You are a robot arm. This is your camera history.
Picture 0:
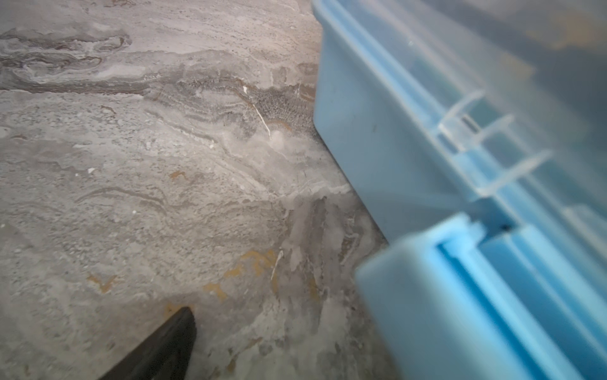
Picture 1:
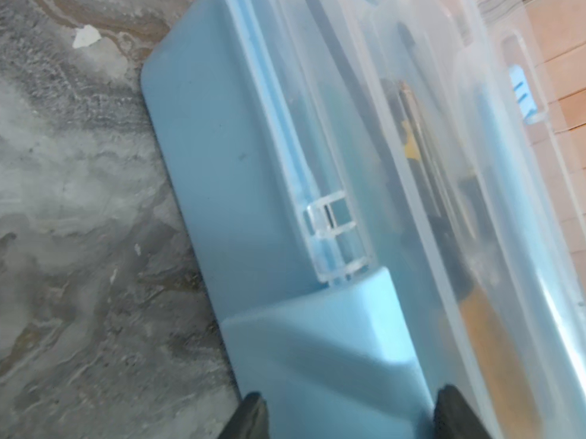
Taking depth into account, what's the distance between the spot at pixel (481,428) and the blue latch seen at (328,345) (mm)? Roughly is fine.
Around 45 millimeters
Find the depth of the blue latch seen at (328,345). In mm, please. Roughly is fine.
Around 112 millimeters
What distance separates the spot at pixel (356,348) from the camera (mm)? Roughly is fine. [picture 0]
Around 100 millimeters
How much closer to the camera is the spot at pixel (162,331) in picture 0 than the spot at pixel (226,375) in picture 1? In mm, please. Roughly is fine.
92 millimeters
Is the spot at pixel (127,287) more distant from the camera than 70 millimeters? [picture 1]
Yes
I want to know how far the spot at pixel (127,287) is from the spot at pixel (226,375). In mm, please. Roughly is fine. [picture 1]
Around 51 millimeters
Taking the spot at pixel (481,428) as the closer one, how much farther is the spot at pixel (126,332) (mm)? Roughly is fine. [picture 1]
Around 73 millimeters
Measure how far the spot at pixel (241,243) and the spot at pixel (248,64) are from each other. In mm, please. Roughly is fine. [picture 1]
Around 57 millimeters
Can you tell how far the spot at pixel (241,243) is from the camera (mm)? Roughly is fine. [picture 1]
Around 145 millimeters
